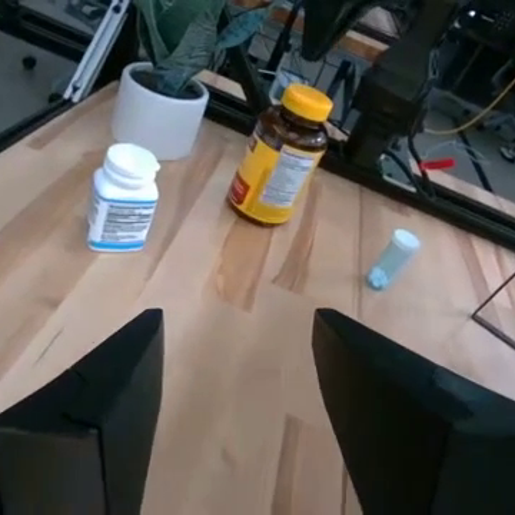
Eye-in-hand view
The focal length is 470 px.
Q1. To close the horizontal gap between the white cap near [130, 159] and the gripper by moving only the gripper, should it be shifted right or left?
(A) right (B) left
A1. (B) left

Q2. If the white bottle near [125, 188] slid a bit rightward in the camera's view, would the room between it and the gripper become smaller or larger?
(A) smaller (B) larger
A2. (A) smaller

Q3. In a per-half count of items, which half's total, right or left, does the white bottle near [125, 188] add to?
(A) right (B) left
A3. (B) left

